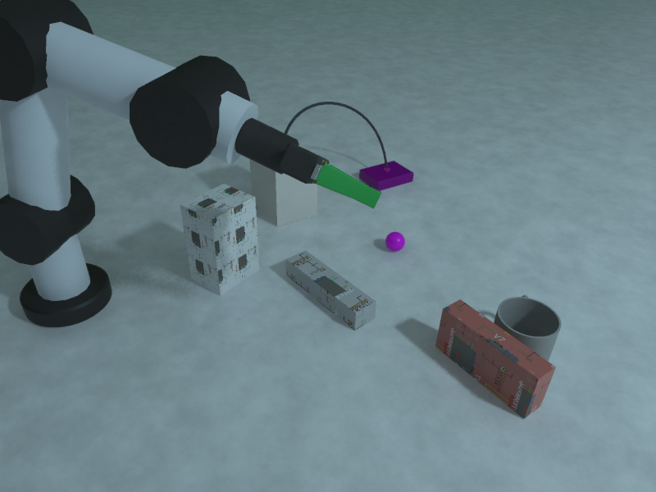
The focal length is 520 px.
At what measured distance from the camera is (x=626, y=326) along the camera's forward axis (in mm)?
892

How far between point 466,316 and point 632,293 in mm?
401

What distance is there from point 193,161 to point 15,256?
1.217 feet

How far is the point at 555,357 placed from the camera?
32.56 inches

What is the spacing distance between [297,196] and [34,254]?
0.513 meters

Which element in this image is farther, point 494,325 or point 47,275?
point 47,275

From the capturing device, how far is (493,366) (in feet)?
2.441

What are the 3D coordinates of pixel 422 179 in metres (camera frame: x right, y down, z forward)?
(0.240, -0.167, 1.326)

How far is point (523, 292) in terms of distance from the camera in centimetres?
96.2

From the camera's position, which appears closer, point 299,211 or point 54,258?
point 54,258

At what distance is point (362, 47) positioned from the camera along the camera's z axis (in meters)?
2.422

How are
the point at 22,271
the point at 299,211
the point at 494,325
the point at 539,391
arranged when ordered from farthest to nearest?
the point at 299,211, the point at 22,271, the point at 494,325, the point at 539,391

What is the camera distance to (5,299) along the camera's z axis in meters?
0.907

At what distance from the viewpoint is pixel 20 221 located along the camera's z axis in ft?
2.448

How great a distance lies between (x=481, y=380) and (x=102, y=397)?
1.797 ft

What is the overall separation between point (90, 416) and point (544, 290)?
0.783 meters

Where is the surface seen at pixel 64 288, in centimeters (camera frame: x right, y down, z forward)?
(-42.7, 6.8, 84.7)

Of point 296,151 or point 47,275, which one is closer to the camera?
point 296,151

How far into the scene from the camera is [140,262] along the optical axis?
100.6 cm

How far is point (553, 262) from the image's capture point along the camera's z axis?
41.01 inches

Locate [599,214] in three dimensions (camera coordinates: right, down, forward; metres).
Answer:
(0.627, -0.073, 1.206)

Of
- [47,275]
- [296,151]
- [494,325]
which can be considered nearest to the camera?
[296,151]

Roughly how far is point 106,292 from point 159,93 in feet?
1.429
